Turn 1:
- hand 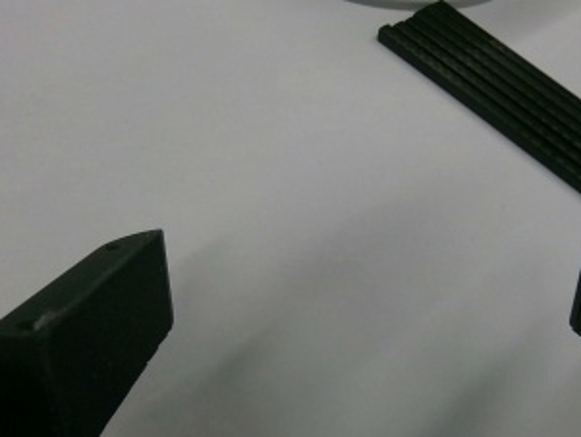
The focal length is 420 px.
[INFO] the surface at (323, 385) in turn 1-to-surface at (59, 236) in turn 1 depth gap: 0.027 metres
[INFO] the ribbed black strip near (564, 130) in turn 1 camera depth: 0.145 metres
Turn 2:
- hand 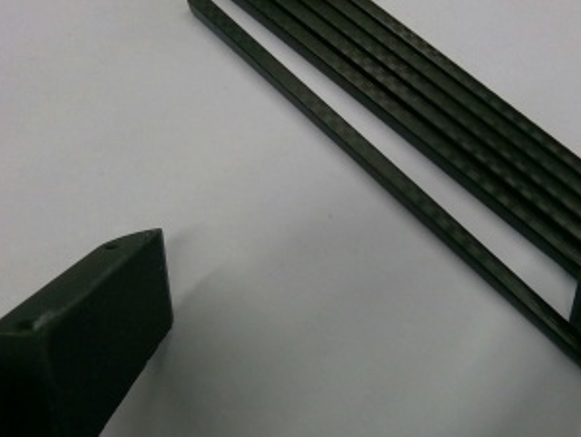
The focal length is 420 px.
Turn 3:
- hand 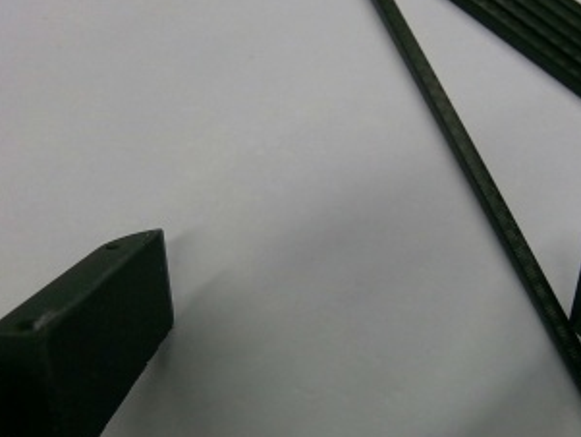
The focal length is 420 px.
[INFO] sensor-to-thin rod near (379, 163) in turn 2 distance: 0.111 metres
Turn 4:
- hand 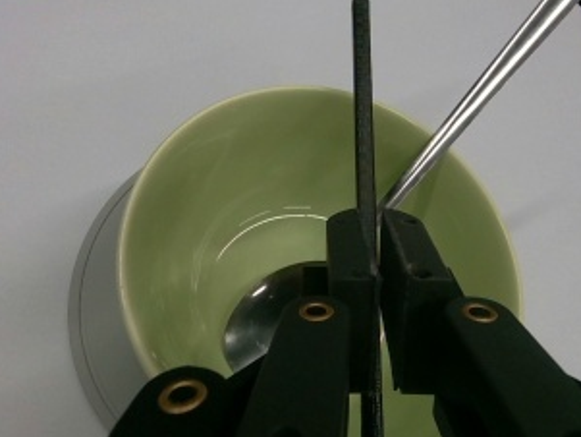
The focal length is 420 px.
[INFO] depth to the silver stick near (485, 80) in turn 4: 0.143 metres
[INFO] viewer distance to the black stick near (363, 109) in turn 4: 0.116 metres
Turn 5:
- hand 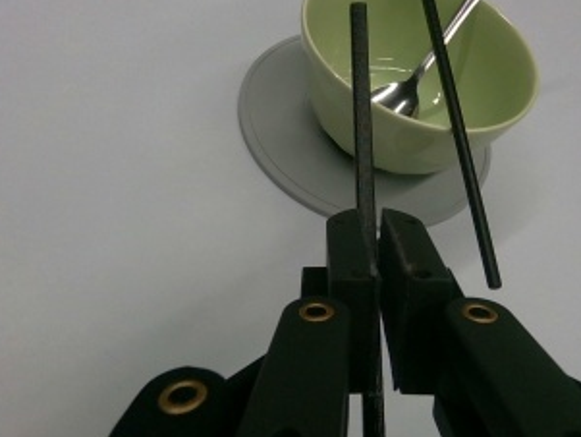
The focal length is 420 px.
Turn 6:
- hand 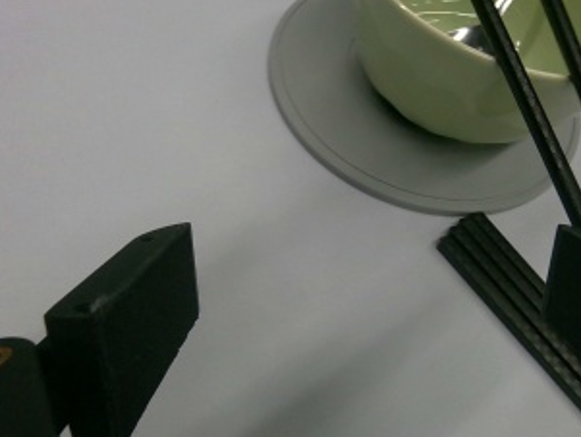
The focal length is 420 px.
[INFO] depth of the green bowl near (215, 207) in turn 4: 0.160 metres
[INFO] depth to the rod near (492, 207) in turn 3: 0.106 metres
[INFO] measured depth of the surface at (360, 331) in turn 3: 0.098 metres
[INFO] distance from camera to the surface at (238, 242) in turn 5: 0.207 metres
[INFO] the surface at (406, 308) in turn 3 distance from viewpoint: 0.099 metres
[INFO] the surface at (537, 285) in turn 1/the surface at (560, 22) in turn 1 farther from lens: The surface at (560, 22) in turn 1
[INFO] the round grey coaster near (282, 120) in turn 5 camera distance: 0.244 metres
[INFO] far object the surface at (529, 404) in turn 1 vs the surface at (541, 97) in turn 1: The surface at (541, 97) in turn 1
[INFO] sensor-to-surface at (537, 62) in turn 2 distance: 0.124 metres
